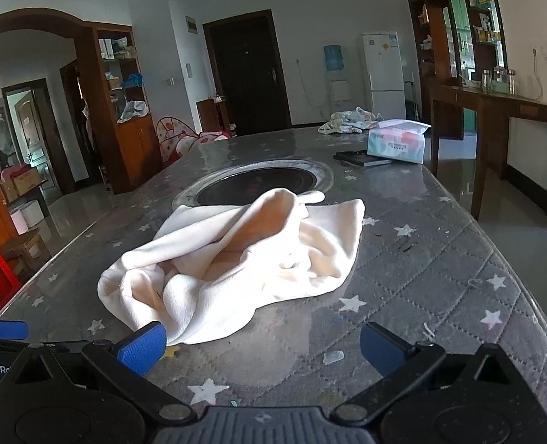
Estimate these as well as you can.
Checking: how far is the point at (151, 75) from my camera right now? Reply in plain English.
The point at (151, 75) sits about 3.36 metres away.
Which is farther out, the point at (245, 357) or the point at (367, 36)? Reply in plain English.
Farther: the point at (367, 36)
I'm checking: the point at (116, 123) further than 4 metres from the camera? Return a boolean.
false
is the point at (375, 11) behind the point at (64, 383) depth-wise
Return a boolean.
true
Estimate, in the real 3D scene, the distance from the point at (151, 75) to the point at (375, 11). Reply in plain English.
Roughly 3.21 metres.
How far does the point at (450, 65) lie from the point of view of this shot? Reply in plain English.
Roughly 3.03 metres from the viewpoint.
